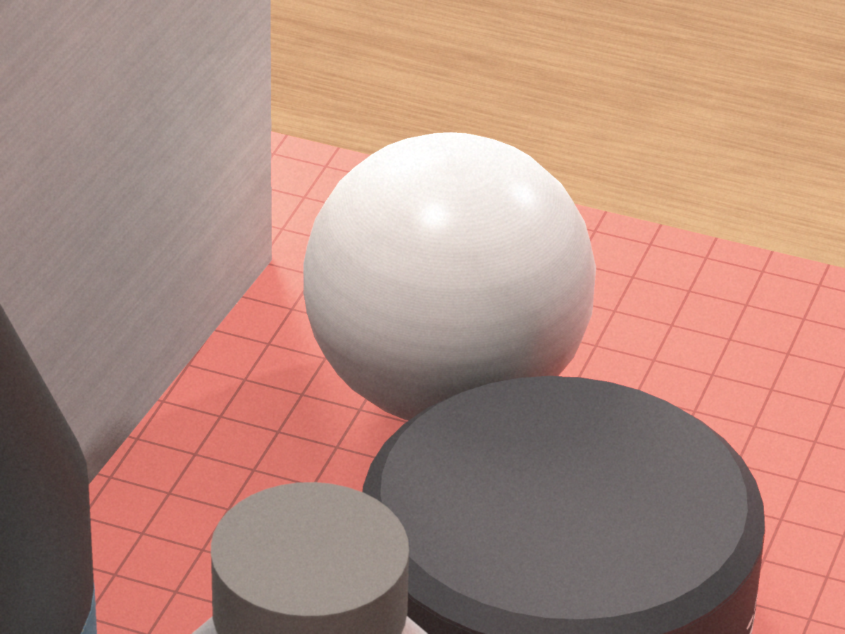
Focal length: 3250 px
The depth of pixel (376,140) exceeds that of pixel (129,466) by 145.6cm.
The depth of pixel (764,141) exceeds that of the can at (572,513) by 152.8cm.
The depth of pixel (284,125) exceeds that of pixel (695,313) by 141.8cm.
The depth of pixel (646,165) exceeds that of the ball at (446,272) by 147.1cm.
